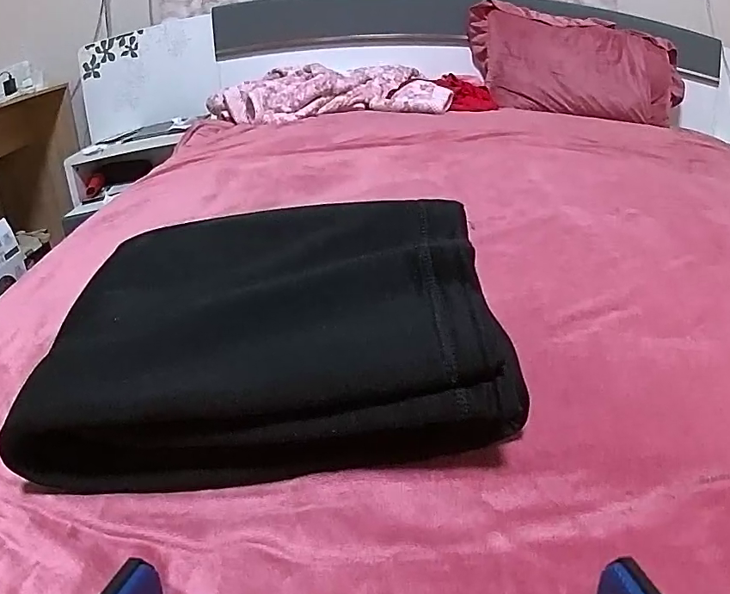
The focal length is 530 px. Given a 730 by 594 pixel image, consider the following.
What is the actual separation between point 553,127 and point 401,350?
1.193m

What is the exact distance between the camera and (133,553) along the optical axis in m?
0.228

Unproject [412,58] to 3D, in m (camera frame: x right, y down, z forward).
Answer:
(0.154, -0.844, 1.714)

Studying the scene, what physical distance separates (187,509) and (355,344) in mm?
125

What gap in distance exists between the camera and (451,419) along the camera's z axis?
0.239 metres

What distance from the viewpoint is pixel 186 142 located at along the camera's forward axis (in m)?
1.286

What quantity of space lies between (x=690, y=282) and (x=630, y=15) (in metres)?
1.664

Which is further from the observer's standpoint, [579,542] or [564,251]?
[564,251]

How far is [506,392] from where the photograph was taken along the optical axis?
0.243 metres

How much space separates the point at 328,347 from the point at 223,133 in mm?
1188

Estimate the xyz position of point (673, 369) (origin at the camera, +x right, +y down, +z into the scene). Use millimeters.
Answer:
(225, 43, 338)

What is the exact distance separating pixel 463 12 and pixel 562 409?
173.6cm

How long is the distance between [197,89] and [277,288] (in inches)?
67.80

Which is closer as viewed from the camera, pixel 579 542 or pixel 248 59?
pixel 579 542

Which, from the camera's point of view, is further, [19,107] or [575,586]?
[19,107]

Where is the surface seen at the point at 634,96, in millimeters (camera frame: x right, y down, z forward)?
(894, -735, 1561)

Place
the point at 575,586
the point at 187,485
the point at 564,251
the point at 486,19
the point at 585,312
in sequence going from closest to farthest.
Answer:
the point at 575,586 → the point at 187,485 → the point at 585,312 → the point at 564,251 → the point at 486,19

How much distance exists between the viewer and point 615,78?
1.552 m

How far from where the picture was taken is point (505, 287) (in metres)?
0.442

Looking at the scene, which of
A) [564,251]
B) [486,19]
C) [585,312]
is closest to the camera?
[585,312]

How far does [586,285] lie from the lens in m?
0.450

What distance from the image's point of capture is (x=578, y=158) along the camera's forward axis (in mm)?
925

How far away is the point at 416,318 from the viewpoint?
275 millimetres
